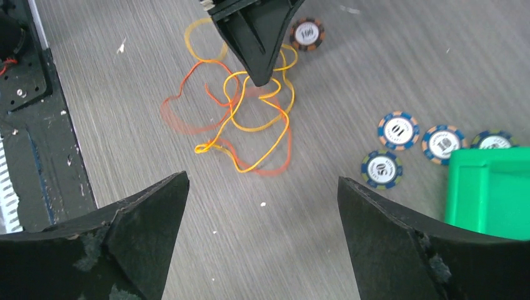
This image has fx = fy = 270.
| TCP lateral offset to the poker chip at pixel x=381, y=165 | 12.0 cm to the right. |
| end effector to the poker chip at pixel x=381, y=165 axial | 8.1 cm. |
